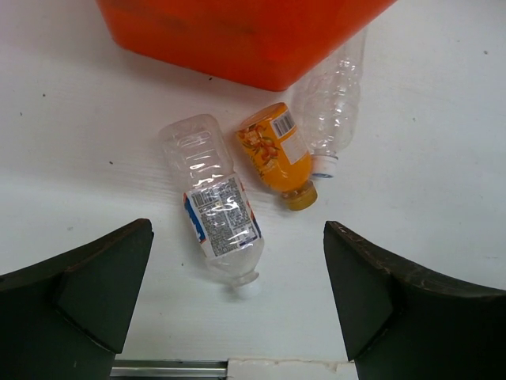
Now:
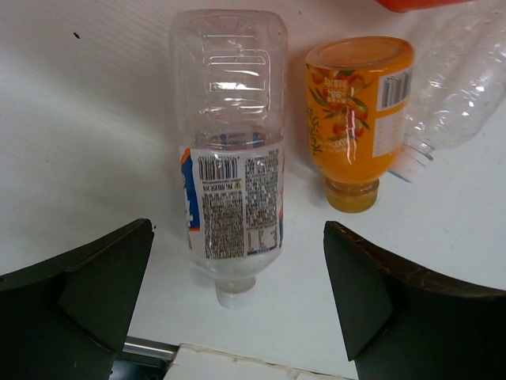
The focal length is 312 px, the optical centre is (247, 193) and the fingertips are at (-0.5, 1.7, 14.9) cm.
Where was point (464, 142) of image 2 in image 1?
[349, 141]
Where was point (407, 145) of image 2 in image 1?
[317, 154]
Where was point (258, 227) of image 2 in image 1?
[239, 226]
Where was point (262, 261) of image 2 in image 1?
[252, 250]
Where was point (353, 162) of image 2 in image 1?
[286, 175]
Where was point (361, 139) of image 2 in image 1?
[279, 157]
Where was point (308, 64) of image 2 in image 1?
[235, 131]
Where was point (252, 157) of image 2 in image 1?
[220, 185]
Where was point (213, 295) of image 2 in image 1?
[238, 307]
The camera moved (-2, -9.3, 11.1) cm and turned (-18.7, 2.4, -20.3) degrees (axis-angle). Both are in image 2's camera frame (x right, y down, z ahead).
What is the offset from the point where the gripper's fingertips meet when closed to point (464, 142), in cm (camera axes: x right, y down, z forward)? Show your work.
Match in image 1: (349, 141)
Lens distortion: small
With the camera's turn undone = (349, 141) rotated by (18.7, -2.4, 20.3) degrees = (375, 72)
Shift in x = 375 − 464 = -89 px
Pixels from centre = 375 − 247 = 128 px
Depth = (focal length × move right − pixels from centre × move ahead) / shift = (312 × (-2) − 128 × 11.1) / (-89) = (-624 − 1420.8) / (-89) = -2044.8 / (-89) = 23.0 cm
Right of the camera ≈ 16.3 cm
Down from the camera ≈ -3.8 cm
Offset = (right, down, depth) − fingertips = (16.3, -3.8, 23.0) − (-0.5, 1.7, 14.9) = (16.8, -5.5, 8.1) cm
Between the fingers? no
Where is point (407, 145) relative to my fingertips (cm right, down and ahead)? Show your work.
Match in image 1: (317, 154)
Lens distortion: small
With the camera's turn undone = (317, 154) rotated by (18.7, -2.4, 20.3) degrees = (338, 73)
Shift in y = 73 − 145 = -72 px
Pixels from centre = 73 − 193 = -120 px
Depth = (focal length × move down − pixels from centre × move ahead) / shift = (312 × (-9.3) − (-120) × 11.1) / (-72) = (-2901.6 − (-1332)) / (-72) = -1569.6 / (-72) = 21.8 cm
Right of the camera = (x − centre x) × depth / focal length = (407 − 247) × 21.8 / 312 = 11.2 cm
Down from the camera = (y − centre y) × depth / focal length = (145 − 193) × 21.8 / 312 = -3.4 cm
Offset = (right, down, depth) − fingertips = (11.2, -3.4, 21.8) − (-0.5, 1.7, 14.9) = (11.7, -5.1, 6.9) cm
Between the fingers? no
